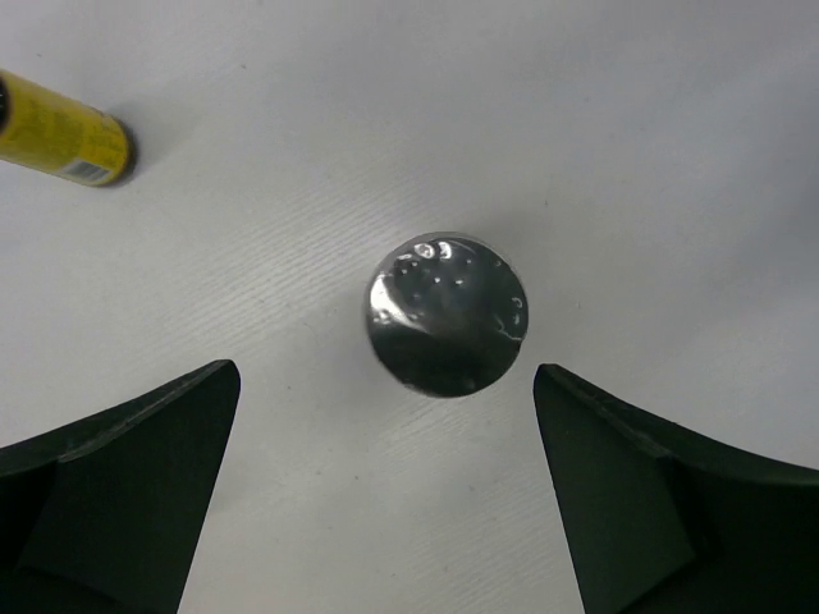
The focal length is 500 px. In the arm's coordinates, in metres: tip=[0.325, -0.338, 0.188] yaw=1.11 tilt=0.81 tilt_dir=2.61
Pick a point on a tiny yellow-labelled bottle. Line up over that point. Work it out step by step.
Tiny yellow-labelled bottle: at (53, 133)
Where the gripper would land: (383, 360)
Offset right in the picture ≈ -0.151 m
Offset up in the picture ≈ 0.095 m
Picture right, in the arm's axes = (cos(yaw), sin(yaw)) = (cos(1.11), sin(1.11)) = (0.445, 0.896)
Picture up, in the arm's axes = (-sin(yaw), cos(yaw)) = (-0.896, 0.445)
Move = offset right × picture right + offset up × picture up = -0.151 × (0.445, 0.896) + 0.095 × (-0.896, 0.445) = (-0.152, -0.093) m
Goal = tip + move = (0.325, -0.338) + (-0.152, -0.093) = (0.173, -0.431) m
Length of the move = √((-0.152)² + (-0.093)²) = 0.178 m
Lined up to begin with (within 0.02 m)? 0.178 ≥ 0.02, so no
